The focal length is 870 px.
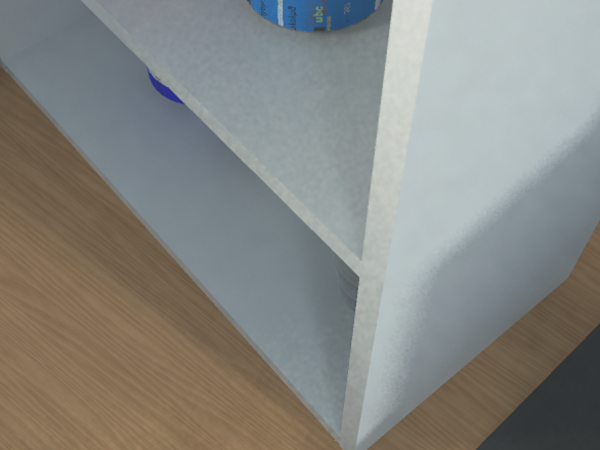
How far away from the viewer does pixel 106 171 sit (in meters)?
0.587

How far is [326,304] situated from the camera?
533 mm

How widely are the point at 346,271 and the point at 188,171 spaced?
0.513ft

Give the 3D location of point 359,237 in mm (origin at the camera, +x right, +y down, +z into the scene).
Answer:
(22, 5, 327)

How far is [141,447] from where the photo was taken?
1.632 ft

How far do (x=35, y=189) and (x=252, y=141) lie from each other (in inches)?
11.48

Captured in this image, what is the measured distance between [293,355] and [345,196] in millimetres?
200

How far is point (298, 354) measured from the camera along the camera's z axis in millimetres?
516

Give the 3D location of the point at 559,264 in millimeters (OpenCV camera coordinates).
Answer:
(151, 23, 510)

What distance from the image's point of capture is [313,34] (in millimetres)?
383

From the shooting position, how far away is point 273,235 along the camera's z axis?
0.560 metres

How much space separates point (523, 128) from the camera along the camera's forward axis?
0.304 metres

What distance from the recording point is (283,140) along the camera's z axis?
352 millimetres

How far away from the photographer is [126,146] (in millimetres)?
599

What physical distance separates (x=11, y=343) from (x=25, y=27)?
0.782 ft

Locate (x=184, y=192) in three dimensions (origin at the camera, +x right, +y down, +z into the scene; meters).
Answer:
(-0.076, -0.022, 0.578)
